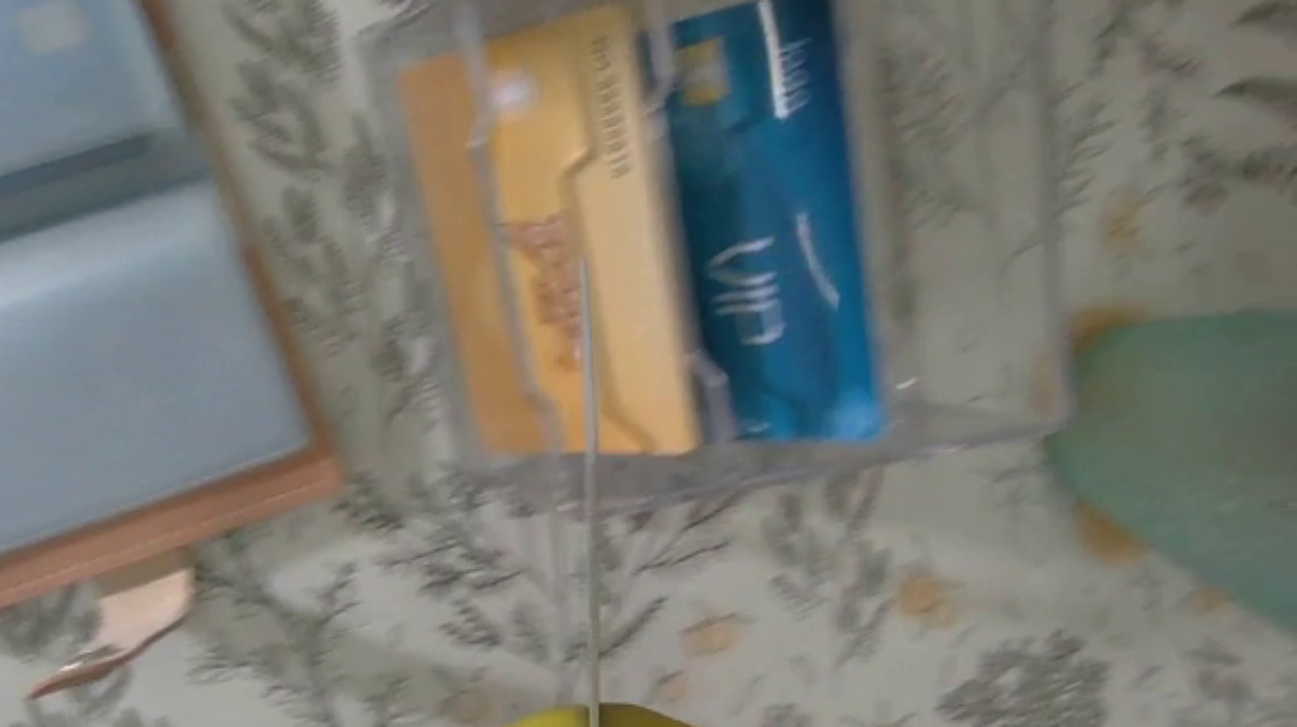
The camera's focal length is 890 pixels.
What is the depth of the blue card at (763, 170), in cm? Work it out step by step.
Real size: about 8.4 cm
Endpoints: (743, 3), (795, 438)
Size in pixels = sqrt((795 - 743)^2 + (438 - 3)^2) = 438 px
Depth = focal length * real size / size in pixels = 890 * 8.4 / 438 = 17.1 cm
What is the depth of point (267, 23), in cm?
18.6
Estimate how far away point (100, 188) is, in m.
0.18
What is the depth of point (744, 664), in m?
0.24
